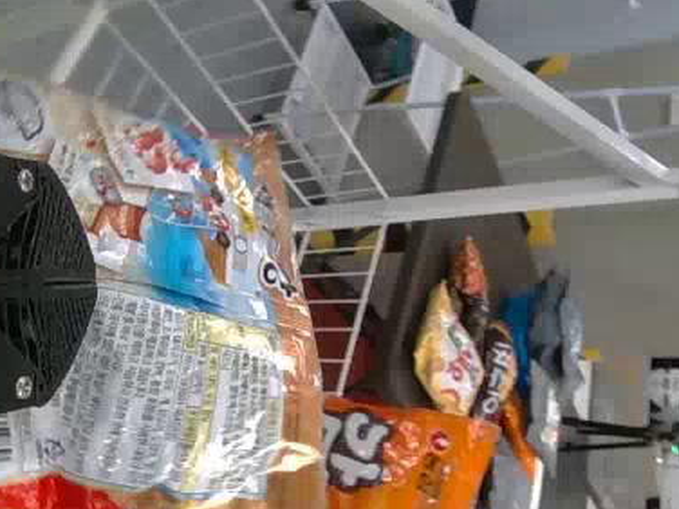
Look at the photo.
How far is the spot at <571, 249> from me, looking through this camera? 204cm
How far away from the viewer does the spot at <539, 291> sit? 168cm
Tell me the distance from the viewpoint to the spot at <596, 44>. 223cm
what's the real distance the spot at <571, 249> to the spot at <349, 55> 107cm
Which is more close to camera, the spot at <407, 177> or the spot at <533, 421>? the spot at <533, 421>
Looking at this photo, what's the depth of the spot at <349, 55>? 256cm
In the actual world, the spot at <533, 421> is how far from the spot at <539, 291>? 31cm
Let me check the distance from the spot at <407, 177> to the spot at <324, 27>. 58cm
